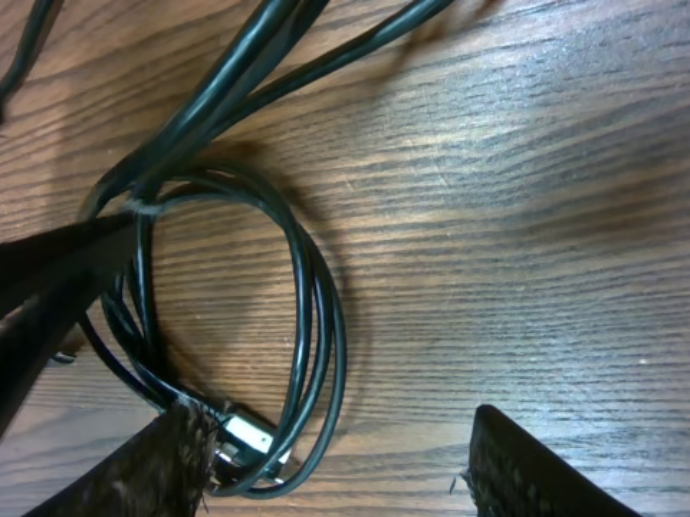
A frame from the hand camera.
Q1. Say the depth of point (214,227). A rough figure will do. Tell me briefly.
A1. 18 centimeters.

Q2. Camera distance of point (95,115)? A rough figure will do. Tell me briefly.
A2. Somewhere near 19 centimeters.

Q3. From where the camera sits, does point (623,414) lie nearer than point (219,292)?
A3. Yes.

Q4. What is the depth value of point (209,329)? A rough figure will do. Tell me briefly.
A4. About 19 centimeters.

